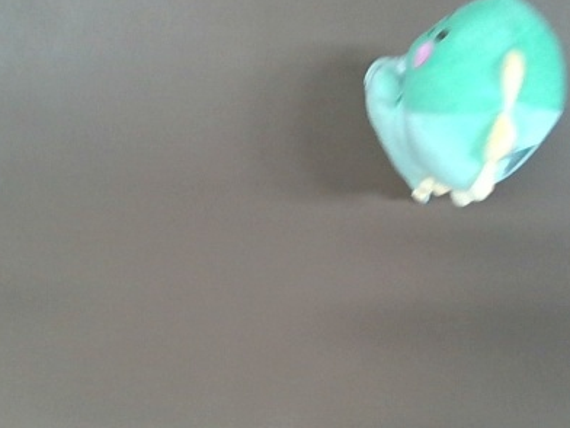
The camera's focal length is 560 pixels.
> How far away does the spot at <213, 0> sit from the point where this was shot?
51 centimetres
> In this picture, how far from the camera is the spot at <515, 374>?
58 centimetres
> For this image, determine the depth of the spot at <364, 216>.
55 centimetres
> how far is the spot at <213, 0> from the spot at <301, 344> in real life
34 centimetres
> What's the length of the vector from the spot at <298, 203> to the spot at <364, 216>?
7 centimetres
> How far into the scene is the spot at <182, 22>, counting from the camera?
52 centimetres
